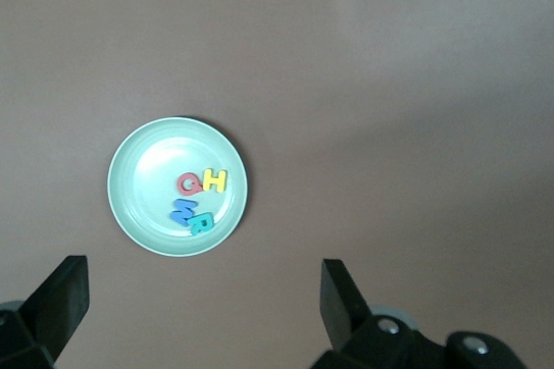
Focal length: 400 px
Input: To grab the mint green plate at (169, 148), do I steer left or right?
Output: Left.
Input: how far do the fingers have to go forward to get to the mint green plate
Output: 41.8 cm.
